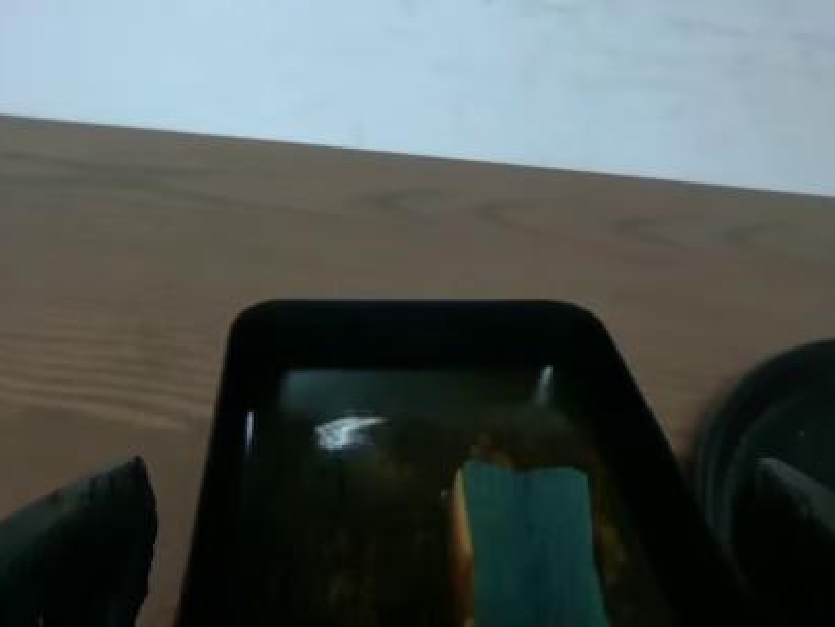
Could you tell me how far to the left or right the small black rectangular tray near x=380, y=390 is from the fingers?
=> 34 mm left.
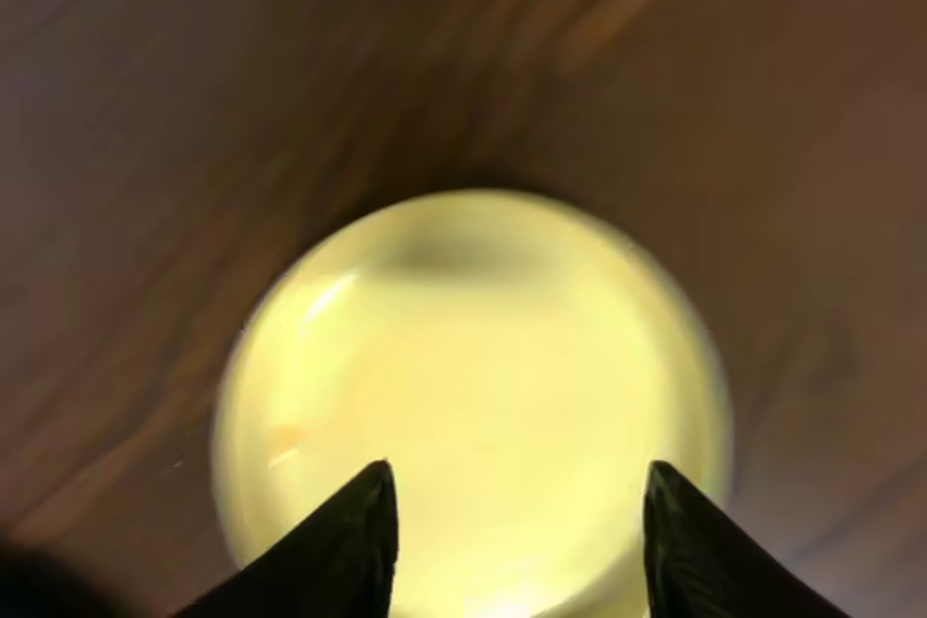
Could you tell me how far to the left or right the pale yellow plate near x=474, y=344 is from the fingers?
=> 17 mm left.
